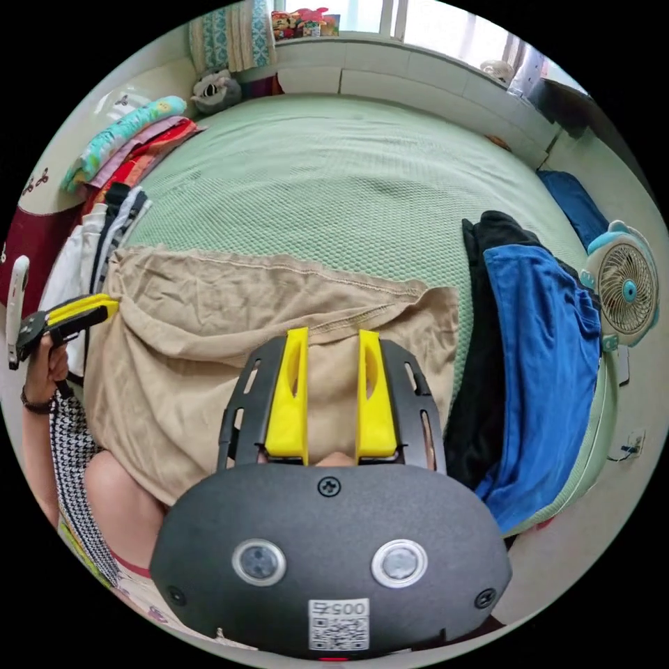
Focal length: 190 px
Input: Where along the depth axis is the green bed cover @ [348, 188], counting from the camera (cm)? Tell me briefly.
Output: The camera is 25.6 centimeters from the green bed cover @ [348, 188].
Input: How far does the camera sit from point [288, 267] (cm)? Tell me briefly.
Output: The camera is 20.8 centimeters from point [288, 267].
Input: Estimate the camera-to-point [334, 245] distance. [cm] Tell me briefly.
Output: 22.5 centimeters.
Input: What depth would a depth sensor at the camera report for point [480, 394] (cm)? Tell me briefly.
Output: Its depth is about 14.6 centimeters.
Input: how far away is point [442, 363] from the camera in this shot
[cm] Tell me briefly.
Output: Looks like 17.7 centimeters.
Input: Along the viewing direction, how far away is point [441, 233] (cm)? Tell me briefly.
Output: Maybe 23.6 centimeters.
